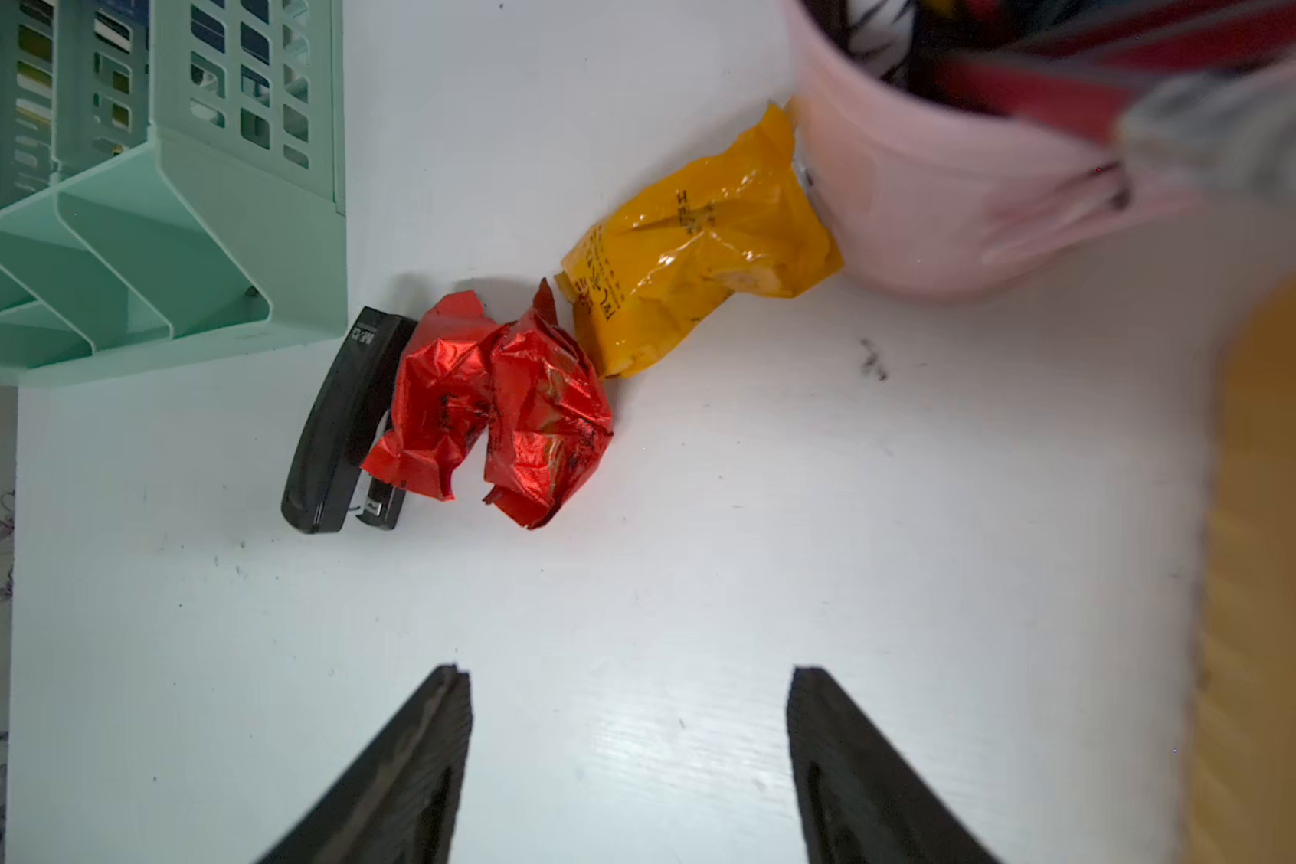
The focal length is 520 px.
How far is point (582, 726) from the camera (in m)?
0.223
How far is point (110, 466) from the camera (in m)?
0.359
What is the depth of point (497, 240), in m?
0.249
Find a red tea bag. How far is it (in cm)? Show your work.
Position in the image: (550, 406)
Endpoints: (546, 523), (554, 307)
Span in the image = sqrt((554 - 546)**2 + (523 - 307)**2) = 216 px
Real span ~ 8.4 cm
Distance = focal length * real span / span in the image = 520 * 8.4 / 216 = 20.2 cm
